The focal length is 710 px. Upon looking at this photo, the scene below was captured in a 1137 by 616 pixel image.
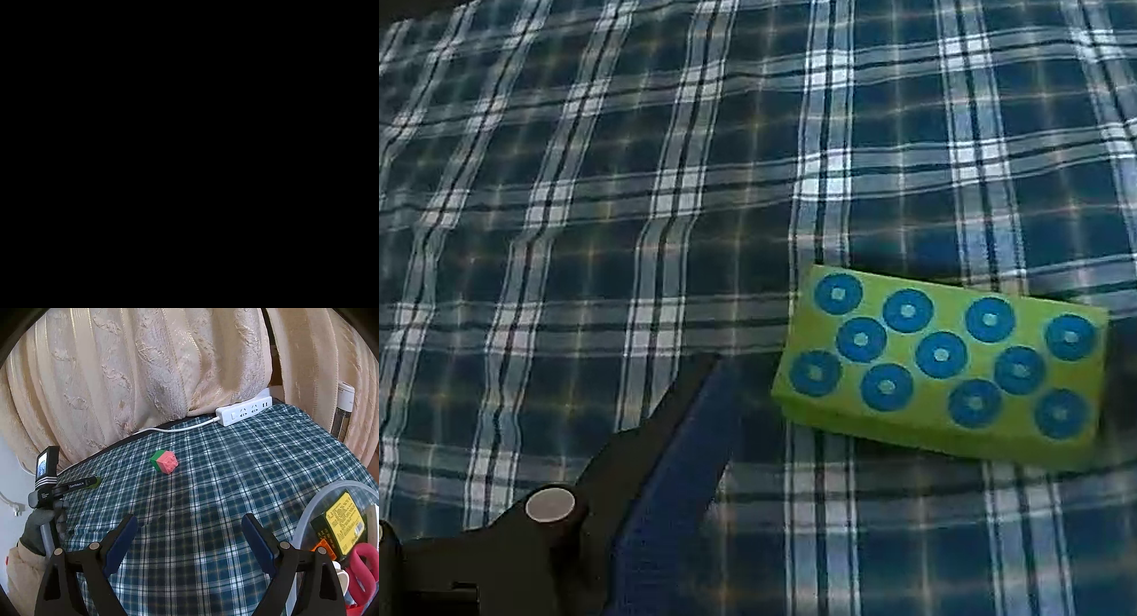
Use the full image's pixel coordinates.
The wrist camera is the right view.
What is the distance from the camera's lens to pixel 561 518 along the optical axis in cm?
8.3

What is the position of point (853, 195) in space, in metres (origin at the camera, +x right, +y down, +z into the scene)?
(0.023, -0.027, 0.167)

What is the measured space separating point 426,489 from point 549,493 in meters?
0.093

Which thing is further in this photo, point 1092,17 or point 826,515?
point 1092,17

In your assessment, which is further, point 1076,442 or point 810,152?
point 810,152

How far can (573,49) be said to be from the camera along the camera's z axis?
22.3 centimetres

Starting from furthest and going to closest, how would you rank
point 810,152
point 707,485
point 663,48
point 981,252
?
point 663,48, point 810,152, point 981,252, point 707,485

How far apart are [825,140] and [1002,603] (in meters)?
0.119

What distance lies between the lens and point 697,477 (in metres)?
0.104

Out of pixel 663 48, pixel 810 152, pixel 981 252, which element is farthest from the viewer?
pixel 663 48

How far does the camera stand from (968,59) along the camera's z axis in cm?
17.9

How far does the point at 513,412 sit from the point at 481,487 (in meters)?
0.020

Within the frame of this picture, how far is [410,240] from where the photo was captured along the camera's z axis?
0.654ft

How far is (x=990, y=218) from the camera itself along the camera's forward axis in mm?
154

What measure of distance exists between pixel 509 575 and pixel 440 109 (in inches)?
7.92

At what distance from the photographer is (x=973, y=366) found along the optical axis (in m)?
0.125

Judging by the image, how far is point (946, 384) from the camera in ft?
0.412

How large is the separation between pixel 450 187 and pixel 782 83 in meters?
0.110

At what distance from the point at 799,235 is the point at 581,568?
105mm

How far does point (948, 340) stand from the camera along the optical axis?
12.9cm

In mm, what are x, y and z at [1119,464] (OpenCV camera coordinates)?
(67, 33, 122)

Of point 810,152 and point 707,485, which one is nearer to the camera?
point 707,485

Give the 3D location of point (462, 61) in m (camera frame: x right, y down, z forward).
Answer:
(-0.117, -0.085, 0.240)
